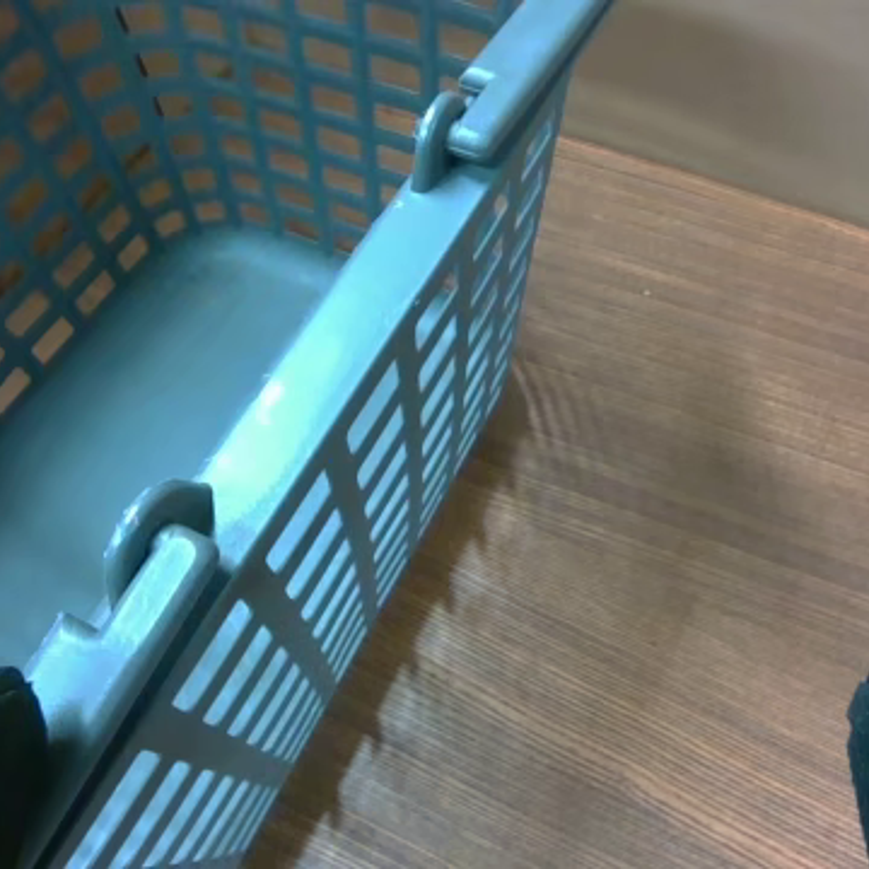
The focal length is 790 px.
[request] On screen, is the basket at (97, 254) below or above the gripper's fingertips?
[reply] Above.
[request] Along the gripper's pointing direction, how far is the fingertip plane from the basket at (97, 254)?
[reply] About 35.8 cm.
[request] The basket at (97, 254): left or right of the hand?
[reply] Left.
